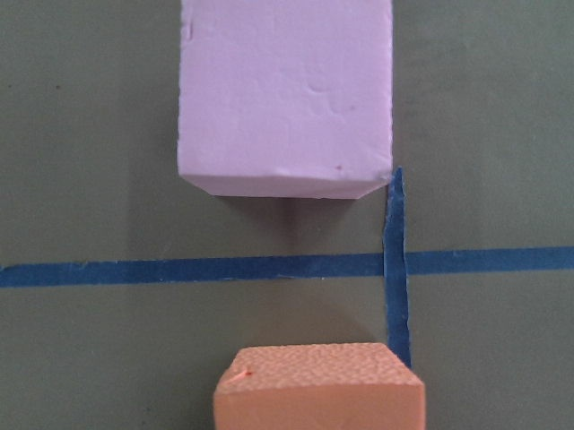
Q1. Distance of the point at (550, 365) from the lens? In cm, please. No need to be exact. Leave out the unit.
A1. 18

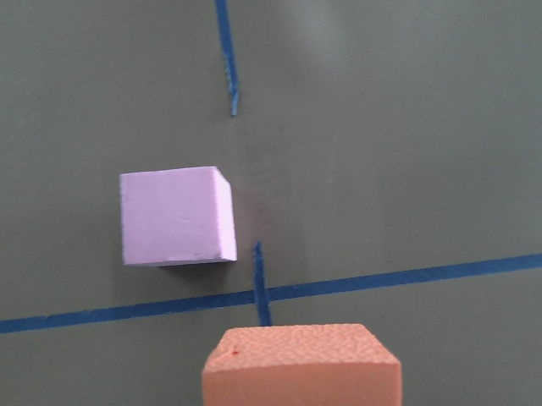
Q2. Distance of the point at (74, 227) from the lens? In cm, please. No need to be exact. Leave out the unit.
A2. 31

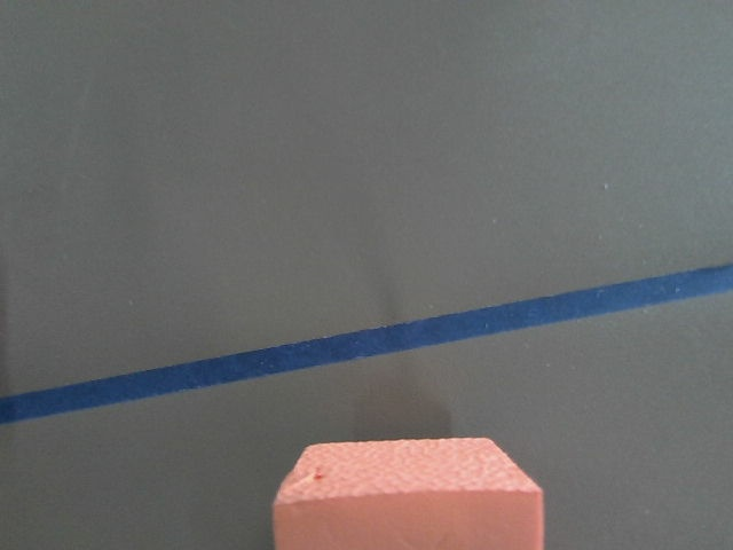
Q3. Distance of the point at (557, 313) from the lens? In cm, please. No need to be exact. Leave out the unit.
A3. 19

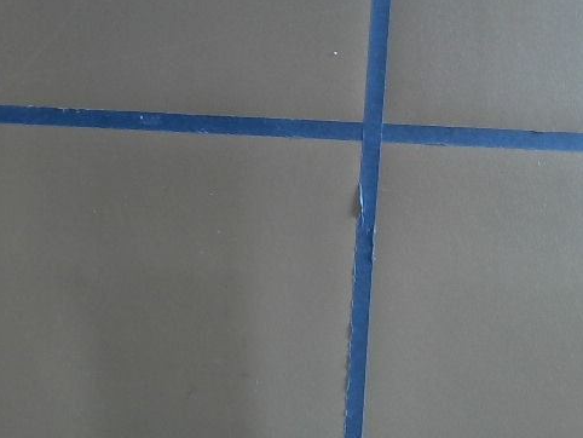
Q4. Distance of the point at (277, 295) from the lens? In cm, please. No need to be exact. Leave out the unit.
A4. 32

